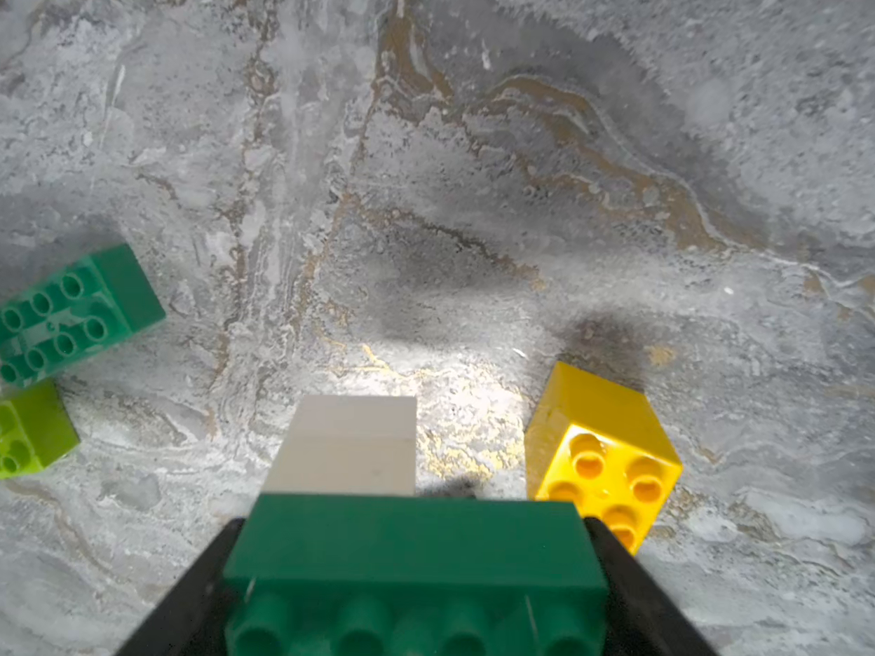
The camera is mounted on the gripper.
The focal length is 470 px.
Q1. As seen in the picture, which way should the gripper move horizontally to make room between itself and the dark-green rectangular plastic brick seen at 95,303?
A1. right

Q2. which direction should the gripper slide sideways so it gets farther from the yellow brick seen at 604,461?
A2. left

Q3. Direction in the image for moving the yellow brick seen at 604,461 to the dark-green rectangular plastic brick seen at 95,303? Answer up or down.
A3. up

